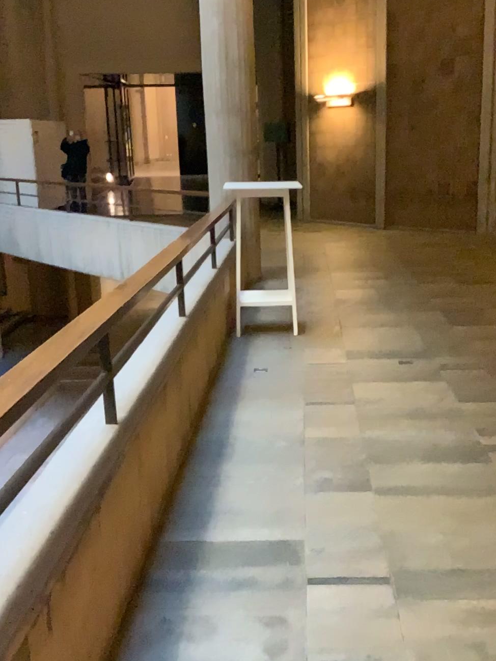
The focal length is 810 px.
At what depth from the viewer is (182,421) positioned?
4.08 metres

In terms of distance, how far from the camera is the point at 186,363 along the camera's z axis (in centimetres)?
430

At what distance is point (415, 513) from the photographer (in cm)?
335

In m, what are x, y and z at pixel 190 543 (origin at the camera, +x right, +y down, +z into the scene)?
(-0.22, 0.84, 3.20)

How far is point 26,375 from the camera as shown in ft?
7.04

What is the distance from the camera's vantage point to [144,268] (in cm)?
346

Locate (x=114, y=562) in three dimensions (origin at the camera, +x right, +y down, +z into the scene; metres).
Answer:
(-0.44, 0.76, 2.69)

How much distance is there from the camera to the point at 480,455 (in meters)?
3.89

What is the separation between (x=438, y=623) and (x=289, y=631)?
0.48 meters

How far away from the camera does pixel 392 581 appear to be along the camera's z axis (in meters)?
2.85

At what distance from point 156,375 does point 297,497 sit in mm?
817

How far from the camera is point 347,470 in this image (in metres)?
3.79

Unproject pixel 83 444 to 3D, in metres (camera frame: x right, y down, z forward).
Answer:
(-0.53, 0.37, 2.64)

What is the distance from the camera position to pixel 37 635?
1910 millimetres
